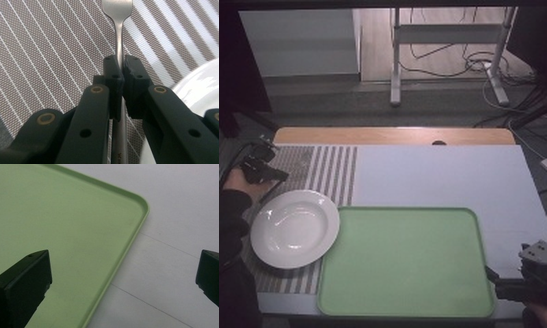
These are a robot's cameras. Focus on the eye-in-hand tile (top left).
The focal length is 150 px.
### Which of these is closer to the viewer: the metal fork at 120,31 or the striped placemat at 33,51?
the metal fork

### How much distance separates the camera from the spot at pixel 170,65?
approximately 15.8 centimetres

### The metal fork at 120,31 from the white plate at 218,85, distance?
approximately 9.8 centimetres

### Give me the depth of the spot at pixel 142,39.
approximately 15.9 centimetres

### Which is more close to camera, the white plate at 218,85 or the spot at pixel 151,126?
the spot at pixel 151,126

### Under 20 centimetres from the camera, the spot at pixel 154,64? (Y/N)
Y

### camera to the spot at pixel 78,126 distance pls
approximately 5.7 centimetres

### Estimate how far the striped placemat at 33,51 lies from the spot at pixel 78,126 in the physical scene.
approximately 12.1 centimetres

